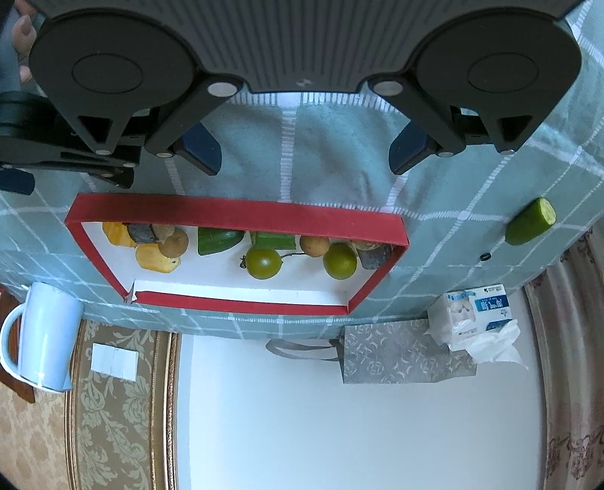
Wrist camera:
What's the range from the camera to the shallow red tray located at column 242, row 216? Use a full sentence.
From where the picture was taken, the shallow red tray located at column 242, row 216 is about 8.6 in away.
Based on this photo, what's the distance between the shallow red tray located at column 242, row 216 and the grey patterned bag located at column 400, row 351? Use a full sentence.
The estimated distance from the grey patterned bag located at column 400, row 351 to the shallow red tray located at column 242, row 216 is 17.4 in.
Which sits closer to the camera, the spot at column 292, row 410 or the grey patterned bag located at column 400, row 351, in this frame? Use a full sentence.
When the spot at column 292, row 410 and the grey patterned bag located at column 400, row 351 are compared by distance to the camera, the closer is the grey patterned bag located at column 400, row 351.
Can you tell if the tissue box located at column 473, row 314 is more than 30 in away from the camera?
No
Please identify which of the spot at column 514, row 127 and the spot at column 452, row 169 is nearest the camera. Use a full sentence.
Of the spot at column 514, row 127 and the spot at column 452, row 169, the one in front from the camera's view is the spot at column 514, row 127.
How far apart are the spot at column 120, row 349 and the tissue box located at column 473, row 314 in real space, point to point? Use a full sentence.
A straight line from the spot at column 120, row 349 to the tissue box located at column 473, row 314 would be 34.9 in long.
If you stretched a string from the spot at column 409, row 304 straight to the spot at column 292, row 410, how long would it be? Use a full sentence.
The distance of the spot at column 409, row 304 from the spot at column 292, row 410 is about 19.3 in.
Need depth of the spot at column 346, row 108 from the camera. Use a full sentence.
The distance between the camera and the spot at column 346, row 108 comes out to 6.3 in.
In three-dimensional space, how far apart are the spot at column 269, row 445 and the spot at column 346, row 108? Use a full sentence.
Measured in 3D, the distance from the spot at column 269, row 445 to the spot at column 346, row 108 is 32.6 in.
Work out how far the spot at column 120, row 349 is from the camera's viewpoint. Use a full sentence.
The depth of the spot at column 120, row 349 is 25.9 in.
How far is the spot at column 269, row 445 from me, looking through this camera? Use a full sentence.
Along the camera's viewing axis, the spot at column 269, row 445 is 25.1 in out.
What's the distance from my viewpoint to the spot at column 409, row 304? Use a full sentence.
From the lens, the spot at column 409, row 304 is about 18.4 in away.
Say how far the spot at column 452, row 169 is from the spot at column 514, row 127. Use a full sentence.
The distance of the spot at column 452, row 169 from the spot at column 514, row 127 is about 5.6 in.
